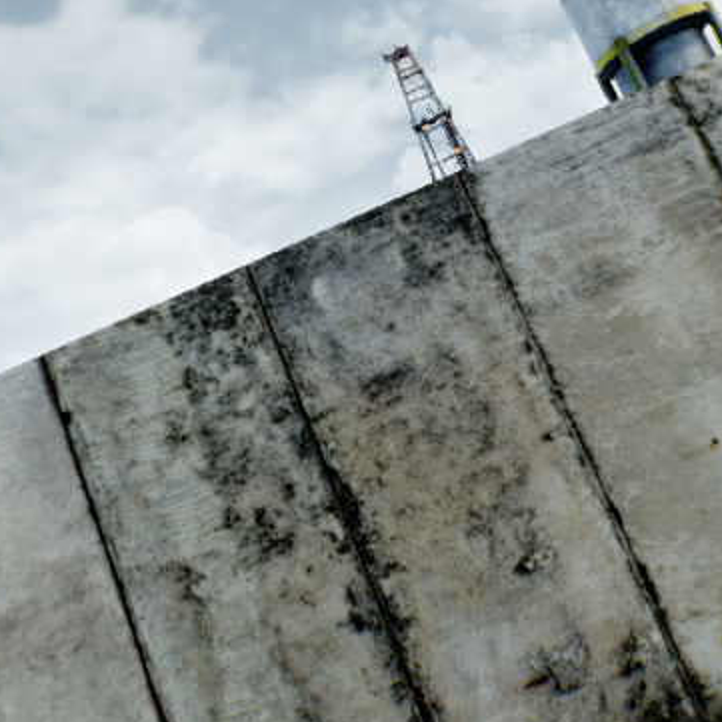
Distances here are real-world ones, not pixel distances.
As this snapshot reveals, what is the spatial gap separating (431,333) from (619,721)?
78.7 inches

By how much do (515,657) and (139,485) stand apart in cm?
207

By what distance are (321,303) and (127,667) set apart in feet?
6.83

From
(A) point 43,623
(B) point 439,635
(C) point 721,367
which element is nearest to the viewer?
(C) point 721,367

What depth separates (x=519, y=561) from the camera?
10.8 feet

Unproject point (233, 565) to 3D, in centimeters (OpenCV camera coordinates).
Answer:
(-64, 100, 352)

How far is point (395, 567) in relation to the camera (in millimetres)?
3397

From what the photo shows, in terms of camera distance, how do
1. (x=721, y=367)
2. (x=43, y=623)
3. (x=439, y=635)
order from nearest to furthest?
(x=721, y=367) → (x=439, y=635) → (x=43, y=623)

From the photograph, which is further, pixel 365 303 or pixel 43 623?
pixel 43 623

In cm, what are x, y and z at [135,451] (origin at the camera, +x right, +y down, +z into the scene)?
(-118, 44, 357)

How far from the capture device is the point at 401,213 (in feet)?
10.8

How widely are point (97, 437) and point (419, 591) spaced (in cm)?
185

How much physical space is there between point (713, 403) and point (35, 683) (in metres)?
3.71

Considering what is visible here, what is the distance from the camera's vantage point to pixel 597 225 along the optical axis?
3.15m

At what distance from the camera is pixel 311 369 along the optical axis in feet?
11.2

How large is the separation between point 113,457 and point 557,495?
2300 millimetres

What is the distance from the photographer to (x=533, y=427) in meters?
3.26

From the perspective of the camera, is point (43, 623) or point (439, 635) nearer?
point (439, 635)

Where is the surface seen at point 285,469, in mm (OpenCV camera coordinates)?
(-383, 522, 3454)

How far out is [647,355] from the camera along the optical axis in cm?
316

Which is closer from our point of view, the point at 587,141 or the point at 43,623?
the point at 587,141

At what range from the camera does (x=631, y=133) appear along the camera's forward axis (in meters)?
3.10

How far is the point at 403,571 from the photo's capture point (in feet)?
11.1
